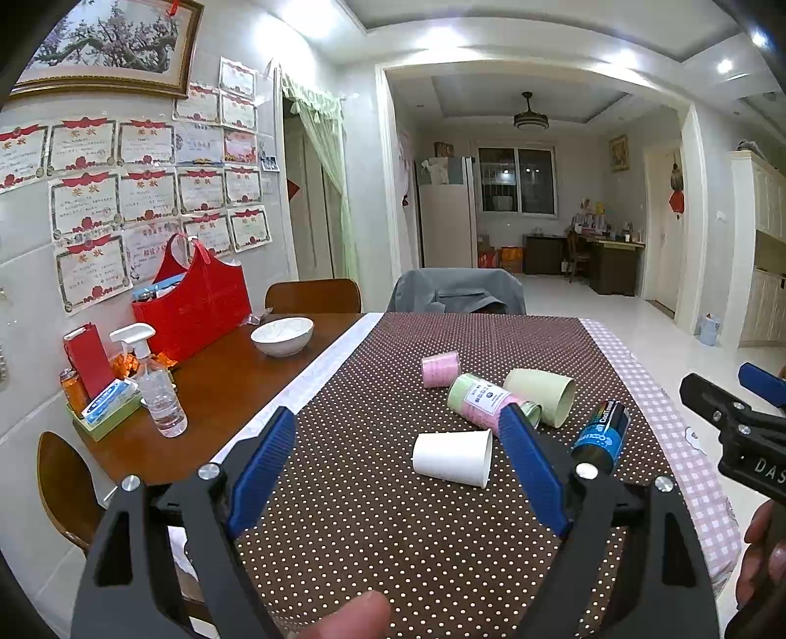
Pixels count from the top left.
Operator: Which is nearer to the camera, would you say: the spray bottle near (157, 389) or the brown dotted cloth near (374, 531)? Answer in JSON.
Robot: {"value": "brown dotted cloth"}
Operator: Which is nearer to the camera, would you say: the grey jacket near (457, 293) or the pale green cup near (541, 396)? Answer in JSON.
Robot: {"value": "pale green cup"}
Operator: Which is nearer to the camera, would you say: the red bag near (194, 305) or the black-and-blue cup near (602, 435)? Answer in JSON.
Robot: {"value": "black-and-blue cup"}
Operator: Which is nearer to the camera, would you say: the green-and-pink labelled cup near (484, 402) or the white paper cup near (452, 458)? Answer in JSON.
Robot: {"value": "white paper cup"}
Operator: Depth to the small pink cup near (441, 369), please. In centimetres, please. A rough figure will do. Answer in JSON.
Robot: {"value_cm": 52}
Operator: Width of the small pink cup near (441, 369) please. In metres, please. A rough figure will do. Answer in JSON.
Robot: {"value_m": 0.07}
